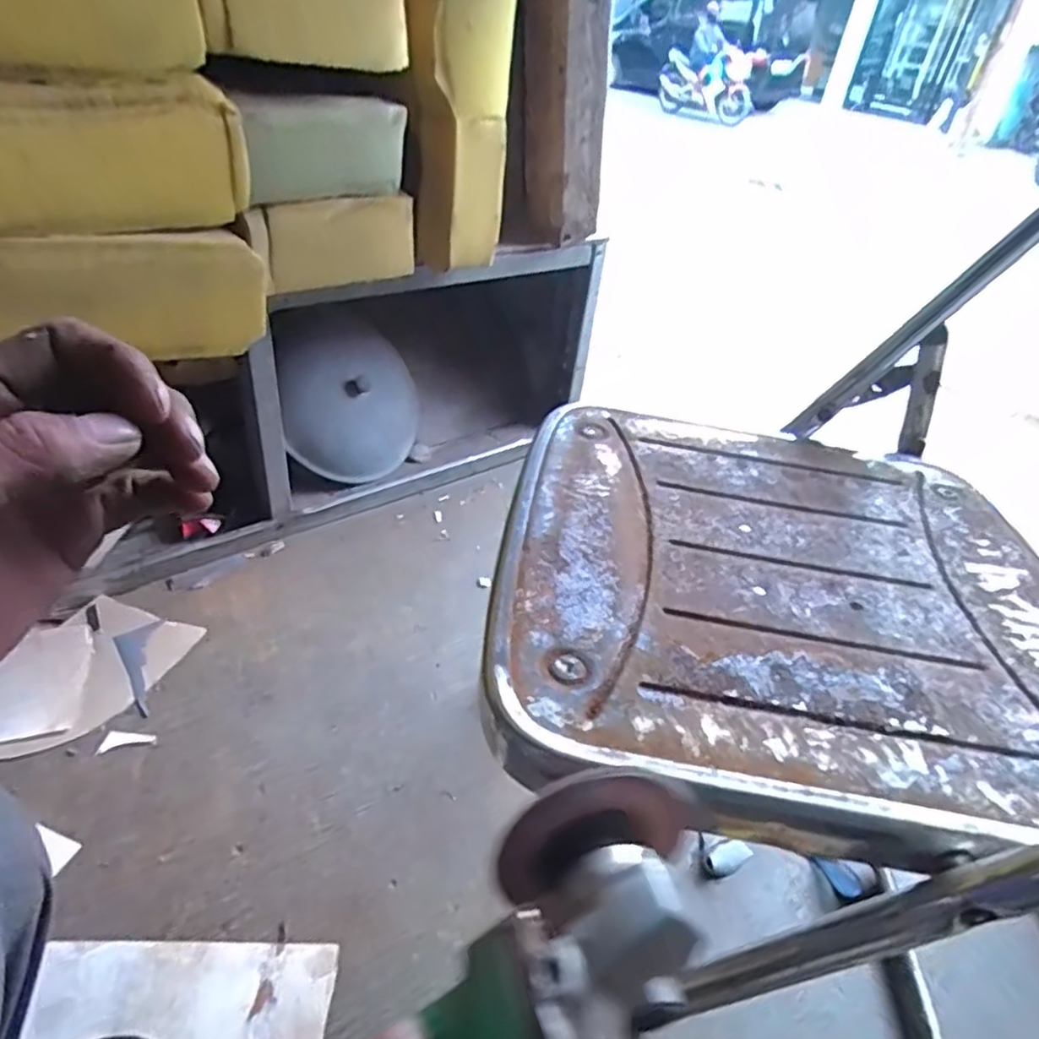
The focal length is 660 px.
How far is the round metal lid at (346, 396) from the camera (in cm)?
101.5
